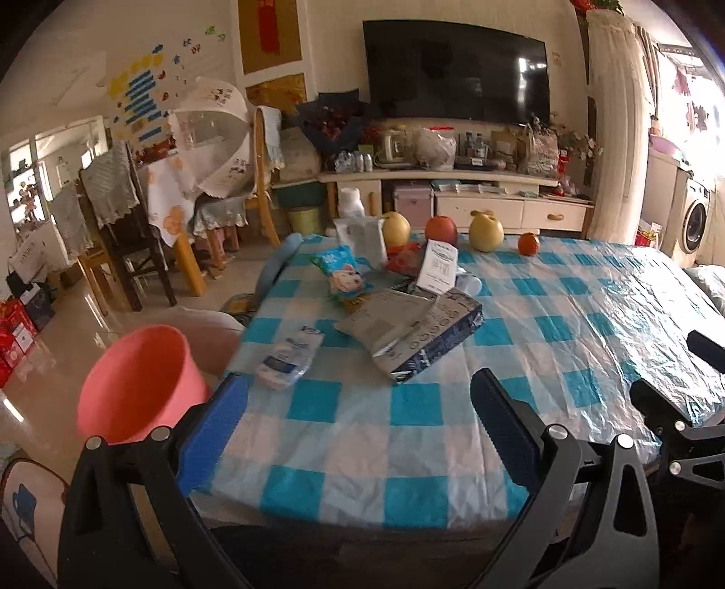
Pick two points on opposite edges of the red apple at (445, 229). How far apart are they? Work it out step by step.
Physical size: about 7.1 cm
Edge pixels: (425, 225), (458, 233)
Size in pixels = sqrt((458 - 425)^2 + (233 - 225)^2) = 34 px
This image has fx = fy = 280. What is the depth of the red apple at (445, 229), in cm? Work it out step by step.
Distance from the camera = focal length * physical size / size in pixels = 280 * 7.1 / 34 = 58.5 cm
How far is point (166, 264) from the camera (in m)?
1.30
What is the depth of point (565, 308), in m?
0.37
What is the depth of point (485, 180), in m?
1.36
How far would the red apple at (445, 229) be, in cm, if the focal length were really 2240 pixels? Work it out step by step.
Distance from the camera = focal length * physical size / size in pixels = 2240 * 7.1 / 34 = 467.8 cm
